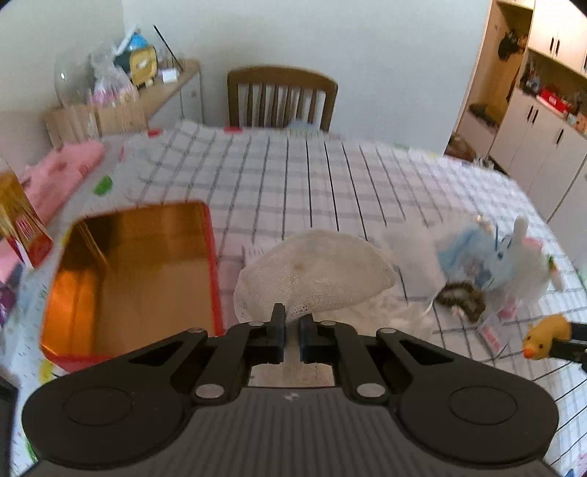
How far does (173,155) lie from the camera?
1.509 ft

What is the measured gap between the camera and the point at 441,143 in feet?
4.222

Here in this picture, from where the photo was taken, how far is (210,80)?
3.322ft

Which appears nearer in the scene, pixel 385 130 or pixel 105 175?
pixel 105 175

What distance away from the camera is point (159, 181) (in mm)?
418

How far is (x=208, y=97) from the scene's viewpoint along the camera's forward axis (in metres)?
1.071

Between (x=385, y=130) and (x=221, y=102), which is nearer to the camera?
(x=221, y=102)

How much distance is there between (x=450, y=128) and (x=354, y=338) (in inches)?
61.34

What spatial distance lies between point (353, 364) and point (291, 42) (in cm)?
121.0

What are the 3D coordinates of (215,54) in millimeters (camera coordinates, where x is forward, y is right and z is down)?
(927, -318, -801)

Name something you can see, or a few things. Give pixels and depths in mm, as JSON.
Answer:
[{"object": "open red tin", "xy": [132, 271], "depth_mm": 301}, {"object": "white gauze cloth", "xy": [312, 275], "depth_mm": 147}]

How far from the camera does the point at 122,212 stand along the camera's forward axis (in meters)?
0.288

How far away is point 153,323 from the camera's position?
10.39 inches

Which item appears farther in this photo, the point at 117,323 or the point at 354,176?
the point at 354,176

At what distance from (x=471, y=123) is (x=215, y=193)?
3.120 m

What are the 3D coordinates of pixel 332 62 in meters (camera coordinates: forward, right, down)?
(0.986, 0.180, -0.781)

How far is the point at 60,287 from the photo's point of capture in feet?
0.718

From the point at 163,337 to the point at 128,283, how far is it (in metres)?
0.089
